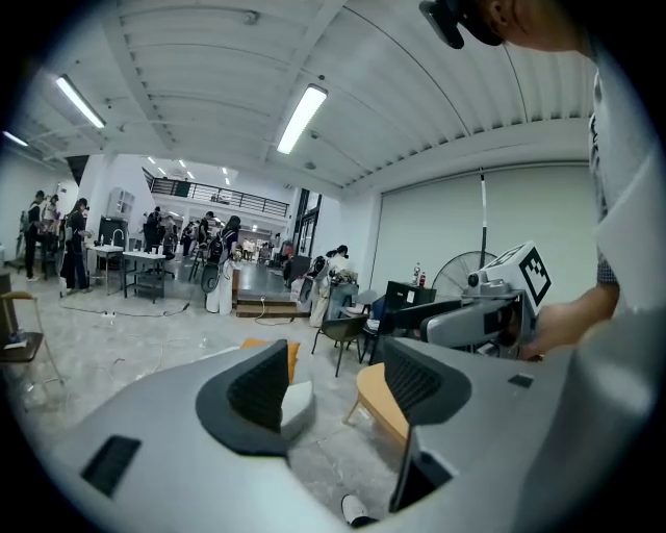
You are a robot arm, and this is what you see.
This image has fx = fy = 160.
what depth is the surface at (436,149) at Approx. 1.55 m.
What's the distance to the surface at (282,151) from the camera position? Approx. 1.80 m.
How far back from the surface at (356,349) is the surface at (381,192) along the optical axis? Approx. 0.74 m.
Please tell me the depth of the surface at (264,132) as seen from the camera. Approx. 1.72 m.
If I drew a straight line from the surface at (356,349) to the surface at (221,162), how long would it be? Approx. 3.84 m.
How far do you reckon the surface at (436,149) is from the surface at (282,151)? Approx. 2.05 m.
